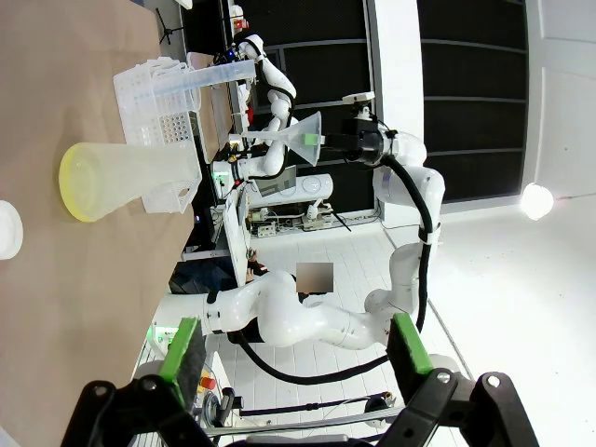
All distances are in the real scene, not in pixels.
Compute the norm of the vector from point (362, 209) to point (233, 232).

10.0 feet

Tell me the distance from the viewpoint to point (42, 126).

1.0 feet

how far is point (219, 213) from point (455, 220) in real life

12.1 feet

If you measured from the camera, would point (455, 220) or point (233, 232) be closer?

Point (233, 232)

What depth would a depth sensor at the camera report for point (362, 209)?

15.8 feet

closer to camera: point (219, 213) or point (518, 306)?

Point (219, 213)

